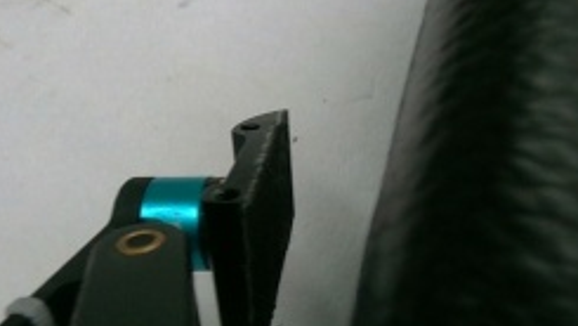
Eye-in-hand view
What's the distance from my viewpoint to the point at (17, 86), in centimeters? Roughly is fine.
18 cm
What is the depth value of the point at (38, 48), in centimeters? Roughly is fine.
19 cm
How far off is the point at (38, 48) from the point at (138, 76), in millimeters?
40 mm
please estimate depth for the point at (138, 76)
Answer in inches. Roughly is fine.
7 in
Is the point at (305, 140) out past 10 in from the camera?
No
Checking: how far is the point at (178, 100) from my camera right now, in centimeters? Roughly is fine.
16 cm
